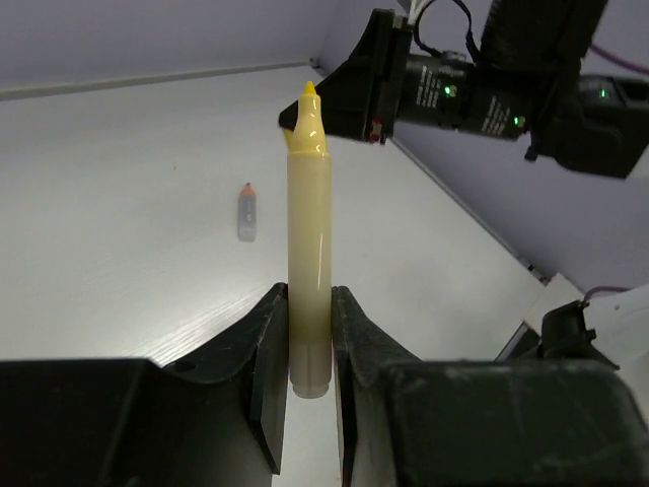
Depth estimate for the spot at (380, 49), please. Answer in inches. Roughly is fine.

12 in

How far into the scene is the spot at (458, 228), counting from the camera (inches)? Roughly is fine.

29 in

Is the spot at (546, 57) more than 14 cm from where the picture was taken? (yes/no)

Yes

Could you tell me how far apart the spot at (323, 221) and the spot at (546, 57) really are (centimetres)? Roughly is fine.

25 cm

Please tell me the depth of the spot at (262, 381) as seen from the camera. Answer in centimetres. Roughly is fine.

6 cm

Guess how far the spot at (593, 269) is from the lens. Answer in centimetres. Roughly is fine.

73 cm

